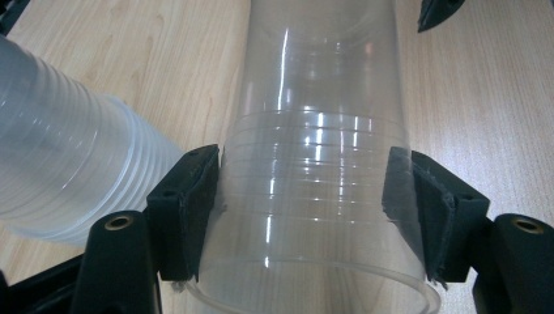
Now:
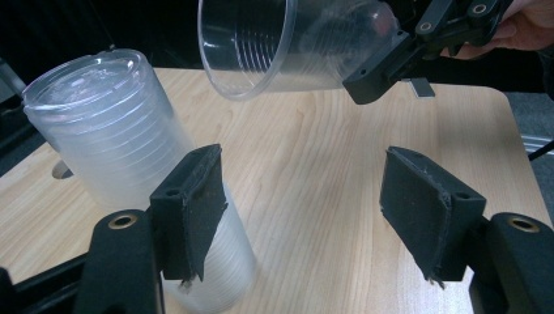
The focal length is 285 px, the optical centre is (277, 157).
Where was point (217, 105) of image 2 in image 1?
[142, 12]
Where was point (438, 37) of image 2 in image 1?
out of view
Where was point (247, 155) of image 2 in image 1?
[189, 66]
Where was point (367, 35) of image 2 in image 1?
out of view
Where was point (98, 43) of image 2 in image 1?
out of view
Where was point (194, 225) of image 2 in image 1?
on the gripper
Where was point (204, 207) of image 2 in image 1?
on the gripper
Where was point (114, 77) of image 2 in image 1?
out of view
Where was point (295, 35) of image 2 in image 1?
moved
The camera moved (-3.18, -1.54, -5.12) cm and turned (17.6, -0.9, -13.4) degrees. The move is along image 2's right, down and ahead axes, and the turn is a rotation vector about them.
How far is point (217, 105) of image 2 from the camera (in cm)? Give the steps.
In image 1: (142, 12)
Lens distortion: small
Corrected for the turn = (142, 12) rotated by (-17.6, 0.9, 13.4) degrees = (185, 87)
Parallax in x = 185 - 217 = -32 px
Pixels from centre = 185 - 277 = -92 px
Depth = (focal length * move right - pixels from centre * move ahead) / parallax = (285 * (-3.18) - (-92) * (-5.12)) / (-32) = (-906.3 - 471.04) / (-32) = -1377.34 / (-32) = 43.0 cm
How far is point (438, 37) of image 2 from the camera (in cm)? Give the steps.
In image 1: out of view, so can't triangulate
Depth by eye ≈ 14.0 cm
